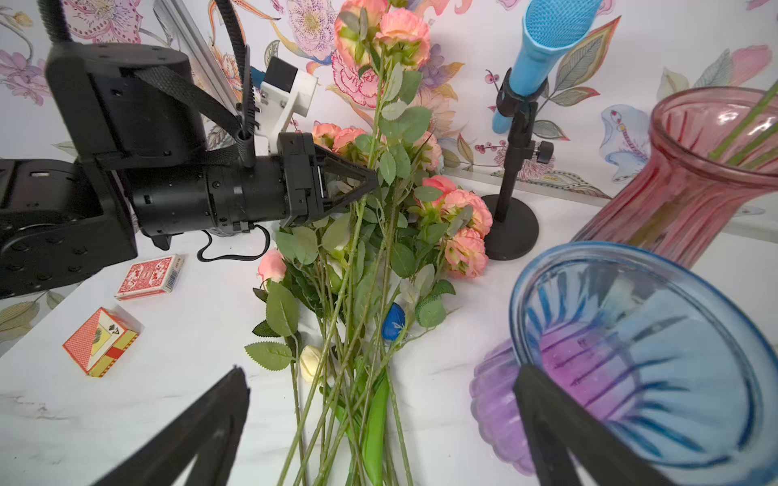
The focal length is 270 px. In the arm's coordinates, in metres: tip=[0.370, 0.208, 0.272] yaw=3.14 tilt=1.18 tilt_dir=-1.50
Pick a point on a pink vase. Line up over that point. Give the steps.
Pink vase: pixel (674, 208)
Spot straight below the gripper: (421, 451)
Gap right in the image ≈ 0.225 m
Gap up in the image ≈ 0.136 m
Image right, in the arm's axes = (cos(yaw), sin(yaw)) = (cos(3.14), sin(3.14)) = (-1.000, 0.002)
Image up, in the arm's axes = (-sin(yaw), cos(yaw)) = (-0.002, -1.000)
Move = gap right × image right + gap up × image up = 0.225 × (-1.000, 0.002) + 0.136 × (-0.002, -1.000) = (-0.225, -0.136) m
Target = tip + move = (0.370, 0.208) + (-0.225, -0.136) = (0.145, 0.072) m
Distance to move = √((-0.225)² + (-0.136)²) = 0.263 m
Lined up already (within 0.02 m)? 0.263 ≥ 0.02, so no
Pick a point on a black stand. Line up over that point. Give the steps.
Black stand: pixel (511, 238)
Spot straight below the gripper: (421, 451)
Gap right in the image ≈ 0.152 m
Gap up in the image ≈ 0.229 m
Image right, in the arm's axes = (cos(yaw), sin(yaw)) = (cos(3.14), sin(3.14)) = (-1.000, 0.002)
Image up, in the arm's axes = (-sin(yaw), cos(yaw)) = (-0.002, -1.000)
Move = gap right × image right + gap up × image up = 0.152 × (-1.000, 0.002) + 0.229 × (-0.002, -1.000) = (-0.152, -0.229) m
Target = tip + move = (0.370, 0.208) + (-0.152, -0.229) = (0.218, -0.021) m
Distance to move = √((-0.152)² + (-0.229)²) = 0.275 m
Lined up already (within 0.02 m)? 0.275 ≥ 0.02, so no
